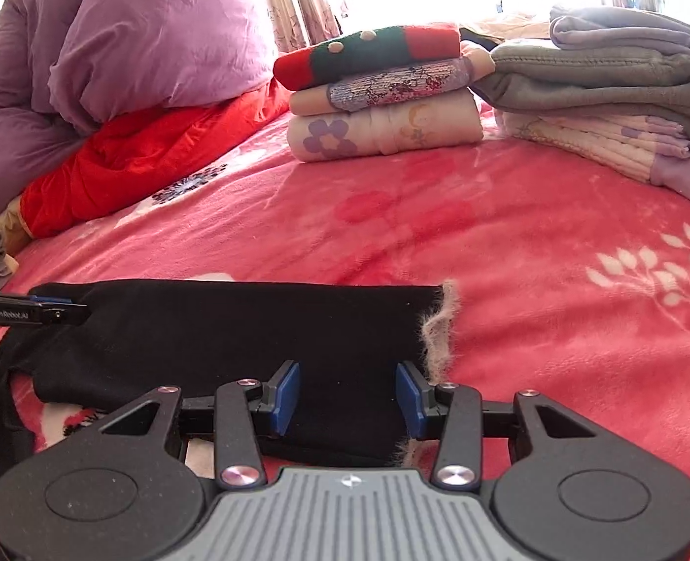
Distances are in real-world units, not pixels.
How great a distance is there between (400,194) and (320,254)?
0.08 metres

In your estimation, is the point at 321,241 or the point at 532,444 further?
the point at 321,241

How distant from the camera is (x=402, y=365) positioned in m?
0.13

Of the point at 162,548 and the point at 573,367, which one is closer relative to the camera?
the point at 162,548

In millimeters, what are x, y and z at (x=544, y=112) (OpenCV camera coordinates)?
(179, -152, 270)

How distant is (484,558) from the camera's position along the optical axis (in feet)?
0.12

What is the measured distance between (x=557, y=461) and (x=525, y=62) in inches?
12.95

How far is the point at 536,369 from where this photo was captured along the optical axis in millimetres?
135

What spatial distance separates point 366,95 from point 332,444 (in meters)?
0.30

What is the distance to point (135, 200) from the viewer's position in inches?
19.31

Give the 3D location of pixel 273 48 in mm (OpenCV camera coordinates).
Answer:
(-156, -504, 673)

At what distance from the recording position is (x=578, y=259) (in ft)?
0.57

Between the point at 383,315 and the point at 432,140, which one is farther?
the point at 432,140

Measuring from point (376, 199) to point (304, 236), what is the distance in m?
0.06

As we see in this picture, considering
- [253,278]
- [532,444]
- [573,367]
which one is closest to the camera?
[532,444]

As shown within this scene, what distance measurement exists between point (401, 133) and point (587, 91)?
0.585 feet

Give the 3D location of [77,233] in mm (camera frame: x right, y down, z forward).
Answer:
(-433, -77, 477)

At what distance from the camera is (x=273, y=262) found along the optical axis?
0.809 feet

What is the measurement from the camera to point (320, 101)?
13.11 inches

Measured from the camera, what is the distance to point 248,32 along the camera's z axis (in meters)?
0.54

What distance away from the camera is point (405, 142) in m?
0.33

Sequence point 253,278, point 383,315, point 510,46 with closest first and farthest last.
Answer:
point 383,315 < point 253,278 < point 510,46

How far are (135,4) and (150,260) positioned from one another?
436 millimetres
